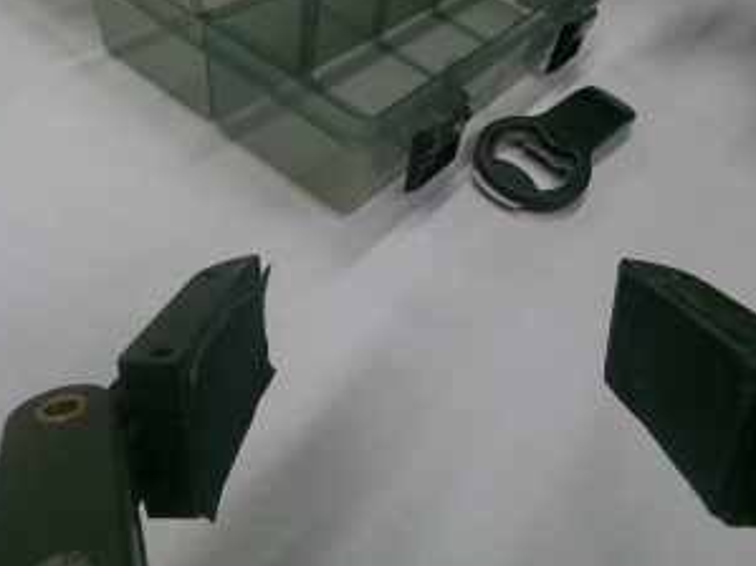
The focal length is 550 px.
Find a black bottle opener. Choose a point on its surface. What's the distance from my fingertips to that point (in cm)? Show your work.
Where the fingertips would meet: at (431, 298), depth ~ 11.2 cm
Black bottle opener: at (562, 135), depth ~ 22.5 cm
Ahead = object depth - fingertip depth = 22.5 - 11.2 = 11.3 cm
Right of the fingertips ~ 6.4 cm
Down from the fingertips ~ -6.5 cm
Straight-line distance = sqrt(ahead**2 + right**2 + down**2) = sqrt(11.3**2 + 6.4**2 + (-6.5)**2) = 14.5 cm
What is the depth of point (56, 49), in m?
0.21
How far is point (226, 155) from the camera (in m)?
0.20
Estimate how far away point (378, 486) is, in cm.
13.7
